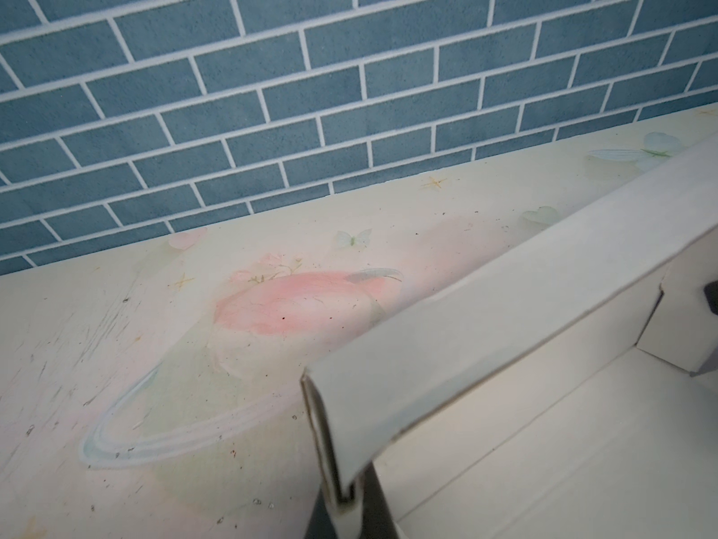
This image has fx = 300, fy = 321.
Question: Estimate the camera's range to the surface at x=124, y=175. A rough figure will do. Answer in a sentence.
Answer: Judging by eye, the surface at x=124, y=175 is 405 millimetres from the camera.

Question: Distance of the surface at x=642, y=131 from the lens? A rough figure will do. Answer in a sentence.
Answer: Judging by eye, the surface at x=642, y=131 is 436 millimetres from the camera.

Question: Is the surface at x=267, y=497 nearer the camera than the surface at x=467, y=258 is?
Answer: yes

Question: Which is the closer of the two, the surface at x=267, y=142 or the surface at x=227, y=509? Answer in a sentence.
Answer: In this photo, of the surface at x=267, y=142 and the surface at x=227, y=509, the one closer to the camera is the surface at x=227, y=509.

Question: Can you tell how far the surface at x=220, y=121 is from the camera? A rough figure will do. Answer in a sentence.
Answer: The z-distance from the camera to the surface at x=220, y=121 is 392 millimetres.

